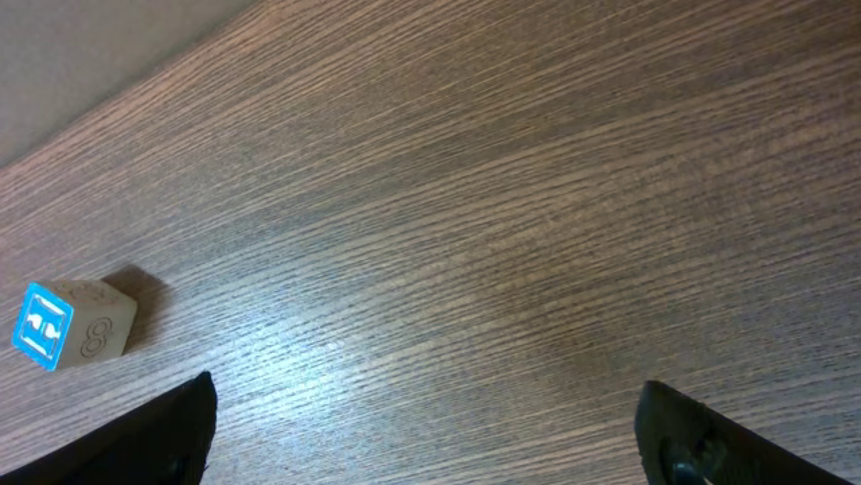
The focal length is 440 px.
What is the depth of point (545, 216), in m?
0.157
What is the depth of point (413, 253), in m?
0.169
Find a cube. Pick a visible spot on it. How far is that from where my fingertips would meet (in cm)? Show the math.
Where the fingertips would meet: at (425, 401), depth ≈ 9.5 cm
Cube: at (76, 317), depth ≈ 17.8 cm
Ahead = object depth - fingertip depth = 17.8 - 9.5 = 8.3 cm
Right of the fingertips ≈ -14.4 cm
Down from the fingertips ≈ -0.3 cm
Total distance = sqrt(ahead^2 + right^2 + down^2) = sqrt(8.3^2 + (-14.4)^2 + (-0.3)^2) = 16.6 cm
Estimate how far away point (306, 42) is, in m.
0.187
